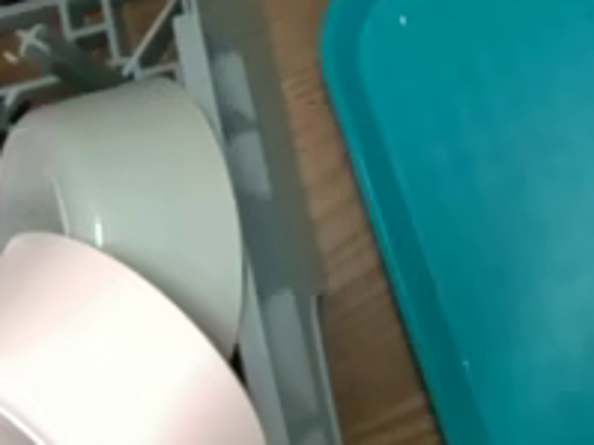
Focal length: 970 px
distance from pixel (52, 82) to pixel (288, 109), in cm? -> I get 10.2 cm.
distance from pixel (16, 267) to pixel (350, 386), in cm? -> I get 16.3 cm.
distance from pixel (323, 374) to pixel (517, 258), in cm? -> I get 9.8 cm.
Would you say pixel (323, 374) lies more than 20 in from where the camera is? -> No
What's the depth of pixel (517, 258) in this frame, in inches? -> Estimated at 16.5 in.
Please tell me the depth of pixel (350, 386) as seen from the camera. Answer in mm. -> Roughly 429 mm.
